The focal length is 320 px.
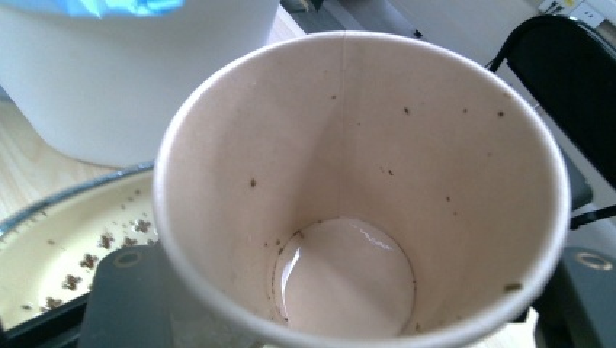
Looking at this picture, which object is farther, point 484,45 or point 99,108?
point 484,45

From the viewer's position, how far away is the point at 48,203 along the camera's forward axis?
14.1 cm

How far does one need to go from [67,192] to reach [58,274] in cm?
4.0

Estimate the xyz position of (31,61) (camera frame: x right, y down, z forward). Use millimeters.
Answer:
(-160, -65, 181)

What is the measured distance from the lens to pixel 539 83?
0.727 m

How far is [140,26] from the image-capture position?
0.165 meters

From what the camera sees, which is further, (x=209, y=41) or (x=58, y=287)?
(x=209, y=41)

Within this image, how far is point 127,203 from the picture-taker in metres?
0.169

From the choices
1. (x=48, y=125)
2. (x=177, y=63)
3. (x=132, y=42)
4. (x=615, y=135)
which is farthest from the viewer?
(x=615, y=135)

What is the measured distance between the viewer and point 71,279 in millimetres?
150

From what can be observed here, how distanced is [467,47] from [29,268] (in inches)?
63.79

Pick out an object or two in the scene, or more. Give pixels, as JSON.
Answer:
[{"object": "tilted paper cup", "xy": [359, 189]}]

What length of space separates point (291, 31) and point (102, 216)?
40.1 centimetres

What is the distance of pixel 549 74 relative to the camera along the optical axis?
690 mm

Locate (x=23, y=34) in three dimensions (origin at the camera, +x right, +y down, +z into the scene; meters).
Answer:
(-0.148, -0.073, 0.164)

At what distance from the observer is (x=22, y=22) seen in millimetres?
157

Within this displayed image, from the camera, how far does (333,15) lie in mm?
1742

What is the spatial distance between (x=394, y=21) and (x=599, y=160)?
4.999 ft
